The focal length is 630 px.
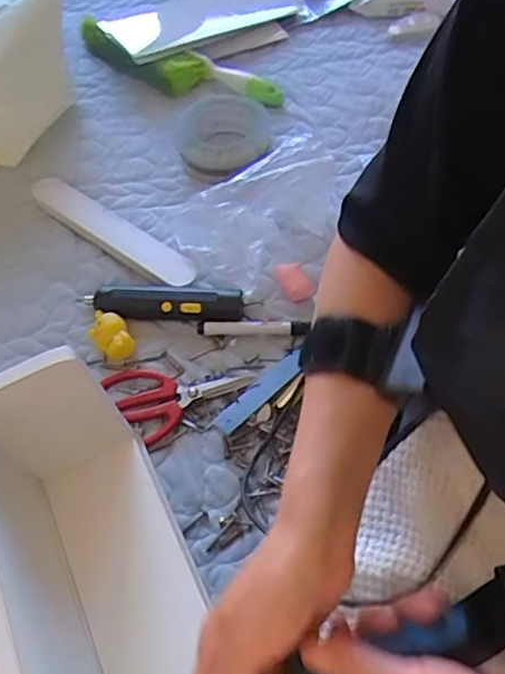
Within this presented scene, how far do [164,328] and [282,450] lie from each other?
7.40 inches

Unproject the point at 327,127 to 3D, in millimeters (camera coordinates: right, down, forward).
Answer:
(100, -280, 849)

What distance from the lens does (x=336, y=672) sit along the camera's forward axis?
1.041ft

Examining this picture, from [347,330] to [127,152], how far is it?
0.56 m

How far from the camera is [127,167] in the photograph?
817 millimetres

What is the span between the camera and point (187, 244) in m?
0.72

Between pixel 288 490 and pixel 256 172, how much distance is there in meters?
0.43

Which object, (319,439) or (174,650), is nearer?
(319,439)

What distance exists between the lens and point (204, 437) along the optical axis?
610mm

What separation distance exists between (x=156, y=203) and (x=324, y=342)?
1.541 ft

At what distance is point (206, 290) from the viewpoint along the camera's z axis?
67.6 cm

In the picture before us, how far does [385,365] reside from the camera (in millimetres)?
357

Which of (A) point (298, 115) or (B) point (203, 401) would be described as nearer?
(B) point (203, 401)

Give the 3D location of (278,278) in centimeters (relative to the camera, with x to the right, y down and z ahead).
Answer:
(2.7, -6.3, 67.7)

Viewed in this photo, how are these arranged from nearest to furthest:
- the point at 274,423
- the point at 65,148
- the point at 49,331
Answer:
the point at 274,423
the point at 49,331
the point at 65,148

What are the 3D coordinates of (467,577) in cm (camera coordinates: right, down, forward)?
(11.7, 13.1, 34.4)

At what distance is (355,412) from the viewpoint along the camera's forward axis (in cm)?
35.1

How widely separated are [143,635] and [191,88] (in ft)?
2.31

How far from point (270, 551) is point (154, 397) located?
32.9 centimetres

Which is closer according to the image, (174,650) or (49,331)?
(174,650)

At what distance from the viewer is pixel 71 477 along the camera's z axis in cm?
49.8

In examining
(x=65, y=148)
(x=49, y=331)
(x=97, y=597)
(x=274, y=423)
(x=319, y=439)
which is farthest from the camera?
(x=65, y=148)

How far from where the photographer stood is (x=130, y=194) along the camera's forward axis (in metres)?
0.79
